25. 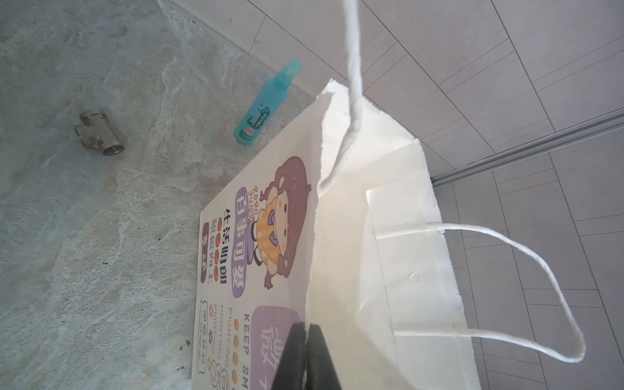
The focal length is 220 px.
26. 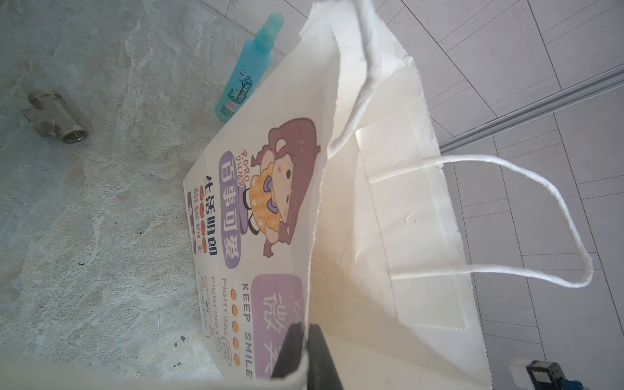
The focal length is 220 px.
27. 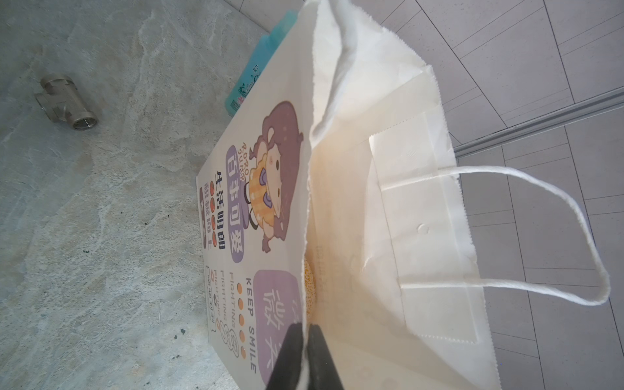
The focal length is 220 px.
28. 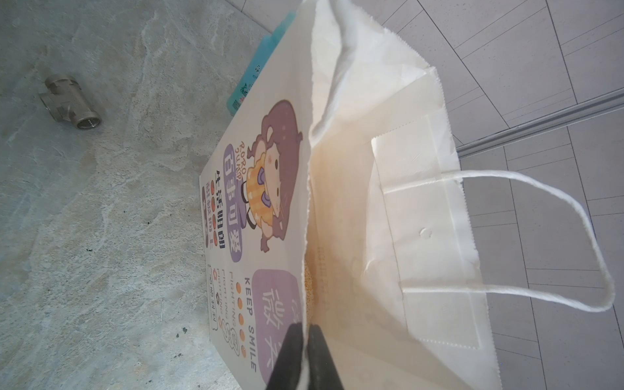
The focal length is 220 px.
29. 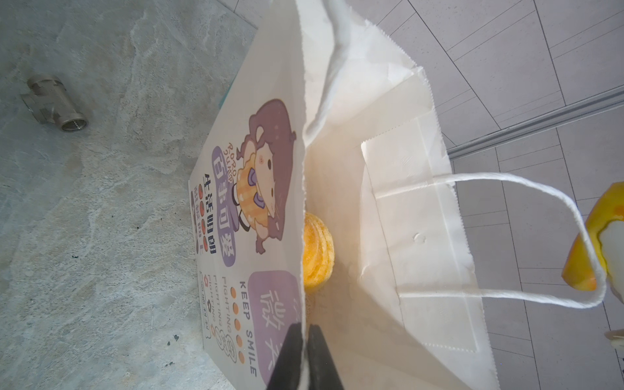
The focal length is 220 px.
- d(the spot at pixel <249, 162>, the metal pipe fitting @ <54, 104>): 25 cm.
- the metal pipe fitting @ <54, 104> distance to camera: 22 cm.
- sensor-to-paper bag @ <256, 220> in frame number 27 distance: 14 cm.
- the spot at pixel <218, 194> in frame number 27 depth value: 23 cm.
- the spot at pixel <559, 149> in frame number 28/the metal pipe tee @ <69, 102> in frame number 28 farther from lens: The spot at pixel <559, 149> in frame number 28.
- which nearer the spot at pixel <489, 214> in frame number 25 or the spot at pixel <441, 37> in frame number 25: The spot at pixel <441, 37> in frame number 25.
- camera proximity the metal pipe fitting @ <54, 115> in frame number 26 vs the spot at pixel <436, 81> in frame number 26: The metal pipe fitting @ <54, 115> in frame number 26.
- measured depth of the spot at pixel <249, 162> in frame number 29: 13 cm.
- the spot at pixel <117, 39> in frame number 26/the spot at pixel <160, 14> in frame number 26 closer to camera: The spot at pixel <117, 39> in frame number 26.
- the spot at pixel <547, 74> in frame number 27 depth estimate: 55 cm.
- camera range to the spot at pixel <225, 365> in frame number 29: 19 cm.
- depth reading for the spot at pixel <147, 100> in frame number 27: 28 cm.
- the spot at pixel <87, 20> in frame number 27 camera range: 26 cm.
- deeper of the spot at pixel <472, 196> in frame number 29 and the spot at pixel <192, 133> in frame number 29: The spot at pixel <472, 196> in frame number 29.
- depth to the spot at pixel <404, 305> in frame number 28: 20 cm.
